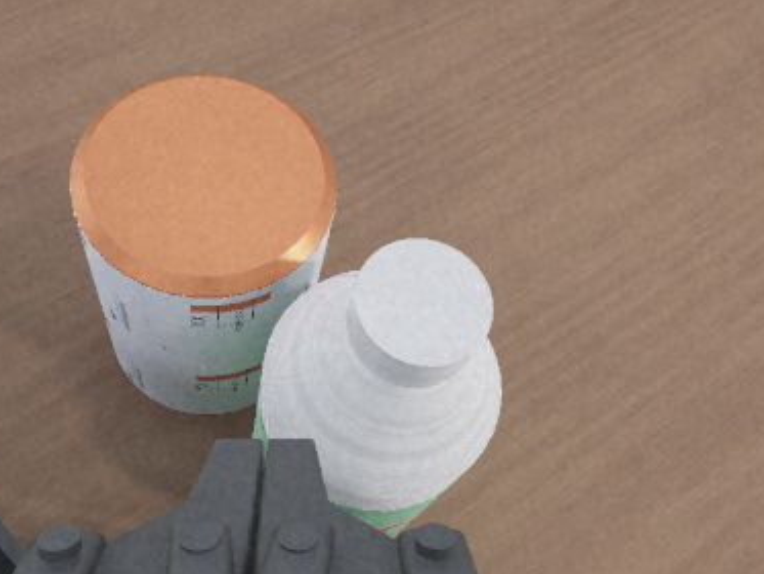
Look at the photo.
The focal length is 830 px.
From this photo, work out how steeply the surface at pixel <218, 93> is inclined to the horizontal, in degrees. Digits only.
0

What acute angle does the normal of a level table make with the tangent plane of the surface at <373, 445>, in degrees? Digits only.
32

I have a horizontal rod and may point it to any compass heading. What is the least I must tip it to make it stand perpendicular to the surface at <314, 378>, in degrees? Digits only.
32

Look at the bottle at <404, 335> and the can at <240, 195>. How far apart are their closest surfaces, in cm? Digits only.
0.7

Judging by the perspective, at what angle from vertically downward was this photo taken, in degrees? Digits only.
29

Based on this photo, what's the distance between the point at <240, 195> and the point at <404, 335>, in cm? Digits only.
8.1

